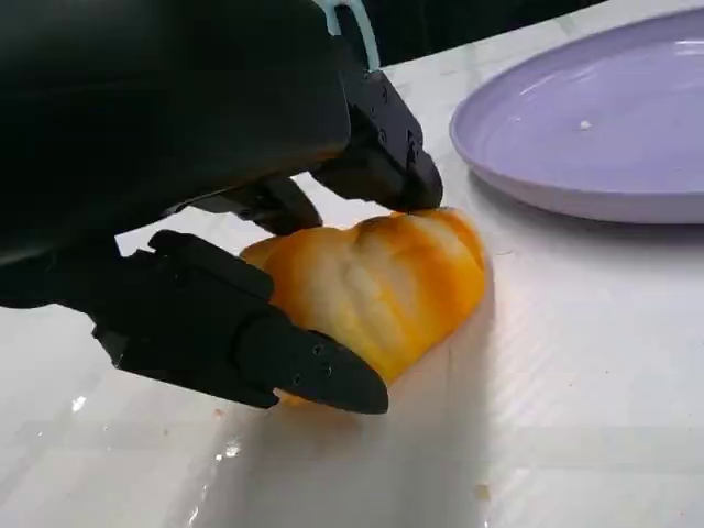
Next: the spot at pixel column 355, row 253 or the spot at pixel column 190, row 429, which is closer to the camera?
Answer: The spot at pixel column 355, row 253
By how much does the camera's distance to the spot at pixel column 484, row 155 exceed its distance to the spot at pixel column 661, row 488? Roughly is fine. Spell it out.
Answer: Thirteen centimetres
How far off is the spot at pixel column 601, row 163 from whoever took this picture? Roughly is fine. Spell it out.
Answer: Twenty centimetres
Checking: how far is the spot at pixel column 661, row 488 from the spot at pixel column 355, row 253? Roughly is fine. Spell it out.
Answer: Ten centimetres
The spot at pixel column 314, row 281 is how far from the camera? Roughly is fine. Spell it out.
Answer: Twelve centimetres
what's the real distance the spot at pixel column 601, row 163 to the spot at pixel column 190, row 429
Roughly is fine. Spell it out.
Answer: Twenty-one centimetres
